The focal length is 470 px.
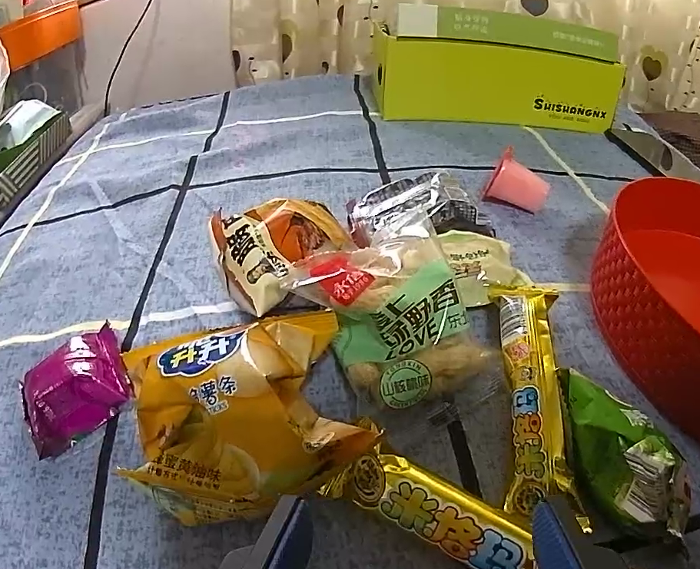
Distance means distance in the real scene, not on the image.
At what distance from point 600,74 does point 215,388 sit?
512mm

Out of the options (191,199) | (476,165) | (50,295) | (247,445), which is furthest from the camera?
(476,165)

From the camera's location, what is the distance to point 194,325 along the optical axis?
9.81 inches

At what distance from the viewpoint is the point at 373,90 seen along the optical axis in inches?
21.75

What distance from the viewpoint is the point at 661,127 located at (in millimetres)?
638

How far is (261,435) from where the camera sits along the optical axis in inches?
5.78

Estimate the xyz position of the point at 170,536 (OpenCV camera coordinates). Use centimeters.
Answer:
(-7.6, 9.6, 16.1)

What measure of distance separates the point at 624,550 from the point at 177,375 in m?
0.19

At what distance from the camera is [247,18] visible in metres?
0.68

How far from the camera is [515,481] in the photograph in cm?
16.1

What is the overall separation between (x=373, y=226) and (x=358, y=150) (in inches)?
5.41

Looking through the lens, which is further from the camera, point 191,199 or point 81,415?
point 191,199

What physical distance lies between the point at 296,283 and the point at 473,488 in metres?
0.11

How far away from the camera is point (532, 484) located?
6.19 inches

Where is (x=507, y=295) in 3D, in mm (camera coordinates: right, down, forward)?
(79, 4, 231)

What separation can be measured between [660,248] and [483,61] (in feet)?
0.88

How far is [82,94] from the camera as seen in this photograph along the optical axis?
0.73 meters

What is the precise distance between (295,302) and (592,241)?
8.61 inches

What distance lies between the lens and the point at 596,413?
0.15 meters

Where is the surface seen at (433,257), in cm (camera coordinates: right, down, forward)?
(3.5, -1.2, 19.9)

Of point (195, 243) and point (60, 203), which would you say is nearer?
point (195, 243)

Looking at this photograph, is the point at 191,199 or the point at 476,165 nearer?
the point at 191,199

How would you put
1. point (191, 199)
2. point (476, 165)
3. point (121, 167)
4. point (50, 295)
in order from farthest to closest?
point (121, 167), point (476, 165), point (191, 199), point (50, 295)
